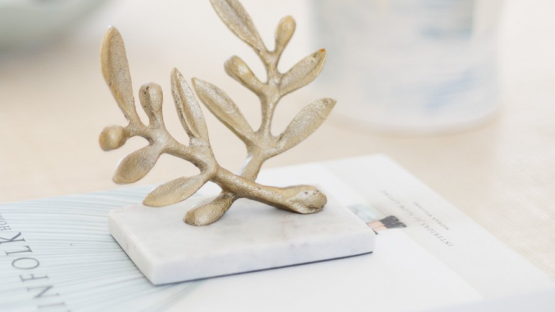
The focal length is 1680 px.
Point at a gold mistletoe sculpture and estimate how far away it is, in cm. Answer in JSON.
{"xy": [224, 114], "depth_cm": 96.6}
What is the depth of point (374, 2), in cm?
126.4
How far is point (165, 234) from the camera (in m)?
0.942
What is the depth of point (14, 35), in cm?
140.8
